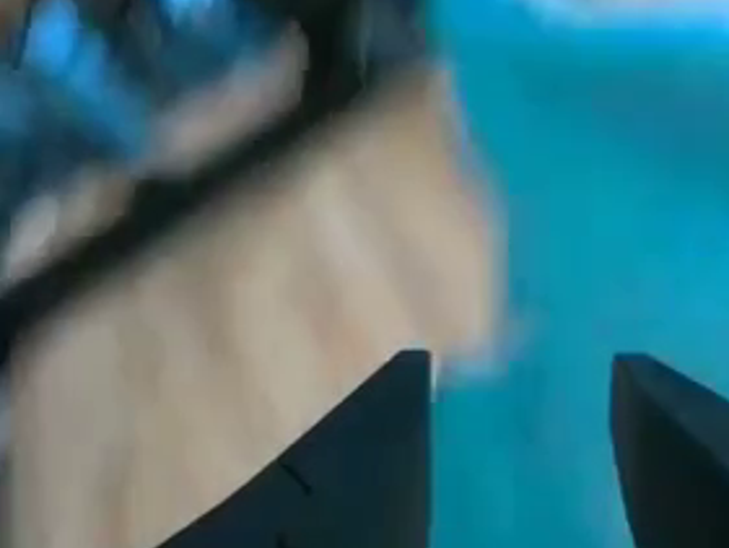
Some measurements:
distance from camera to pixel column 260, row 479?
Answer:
The estimated depth of pixel column 260, row 479 from the camera is 73 mm.
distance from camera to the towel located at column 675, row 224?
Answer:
The estimated depth of the towel located at column 675, row 224 from the camera is 188 mm.
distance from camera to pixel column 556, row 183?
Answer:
The estimated depth of pixel column 556, row 183 from the camera is 185 mm.
